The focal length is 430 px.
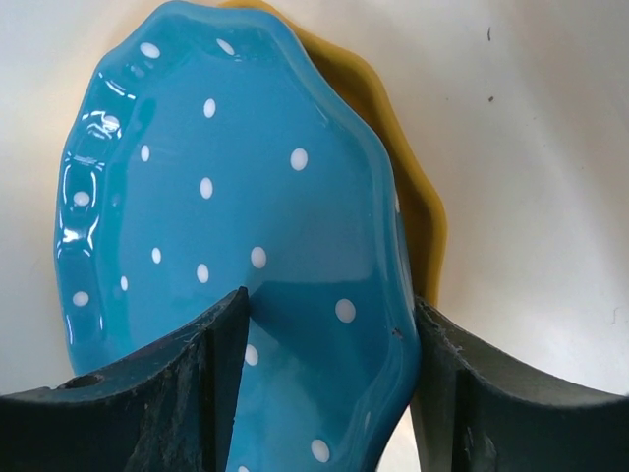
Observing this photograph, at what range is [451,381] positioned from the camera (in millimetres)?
83

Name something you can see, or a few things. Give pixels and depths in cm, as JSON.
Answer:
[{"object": "white tub", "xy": [557, 197], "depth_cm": 13.1}, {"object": "blue plate", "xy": [213, 197], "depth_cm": 15.2}]

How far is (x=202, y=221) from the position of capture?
157mm

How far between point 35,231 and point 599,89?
0.828ft

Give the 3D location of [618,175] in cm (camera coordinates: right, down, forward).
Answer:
(9.1, -1.8, 12.2)

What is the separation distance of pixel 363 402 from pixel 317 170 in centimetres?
6.5

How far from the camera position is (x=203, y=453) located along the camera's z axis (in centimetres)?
9.6

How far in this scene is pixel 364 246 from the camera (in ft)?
0.366

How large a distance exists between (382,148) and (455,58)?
56mm

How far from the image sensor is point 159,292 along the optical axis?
0.593ft

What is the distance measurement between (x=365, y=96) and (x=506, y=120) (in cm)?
5.0

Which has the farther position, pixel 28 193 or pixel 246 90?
pixel 28 193

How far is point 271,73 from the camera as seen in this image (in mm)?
126

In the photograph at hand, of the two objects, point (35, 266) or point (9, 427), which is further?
point (35, 266)

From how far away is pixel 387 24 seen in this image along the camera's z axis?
0.148 m

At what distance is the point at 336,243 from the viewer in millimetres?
117

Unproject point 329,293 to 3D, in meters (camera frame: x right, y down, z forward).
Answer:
(0.004, 0.016, 0.121)

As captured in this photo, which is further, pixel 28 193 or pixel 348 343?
pixel 28 193
